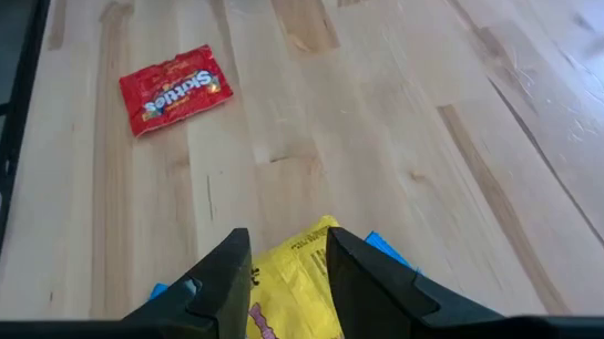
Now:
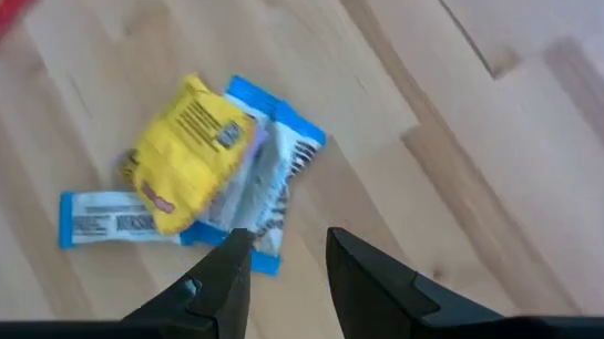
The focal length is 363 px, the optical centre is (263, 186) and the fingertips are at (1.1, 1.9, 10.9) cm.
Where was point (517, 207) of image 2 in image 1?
out of view
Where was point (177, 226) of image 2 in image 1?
out of view
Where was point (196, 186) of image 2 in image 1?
[314, 332]
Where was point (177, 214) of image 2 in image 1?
out of view
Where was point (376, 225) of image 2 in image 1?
out of view
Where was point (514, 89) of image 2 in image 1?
out of view
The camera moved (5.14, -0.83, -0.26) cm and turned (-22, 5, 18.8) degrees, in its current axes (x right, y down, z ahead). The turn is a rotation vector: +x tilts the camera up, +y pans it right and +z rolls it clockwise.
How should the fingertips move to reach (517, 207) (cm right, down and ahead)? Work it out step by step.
In image 1: out of view, so can't triangulate
Estimated depth ≈ 18.4 cm
Right of the camera = (x - centre x) * depth / focal length = (517 - 263) * 18.4 / 363 = 12.9 cm
Down from the camera = (y - centre y) * depth / focal length = (207 - 186) * 18.4 / 363 = 1.1 cm
From the fingertips = (right, down, depth) - fingertips = (12.9, 1.1, 18.4) - (1.1, 1.9, 10.9) = (11.8, -0.8, 7.5) cm
Between the fingers? no
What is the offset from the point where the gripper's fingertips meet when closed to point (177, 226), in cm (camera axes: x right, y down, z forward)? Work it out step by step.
In image 1: out of view, so can't triangulate
Estimated depth ≈ 18.9 cm
Right of the camera = (x - centre x) * depth / focal length = (177 - 263) * 18.9 / 363 = -4.5 cm
Down from the camera = (y - centre y) * depth / focal length = (226 - 186) * 18.9 / 363 = 2.1 cm
From the fingertips = (right, down, depth) - fingertips = (-4.5, 2.1, 18.9) - (1.1, 1.9, 10.9) = (-5.6, 0.2, 8.0) cm
Between the fingers? no
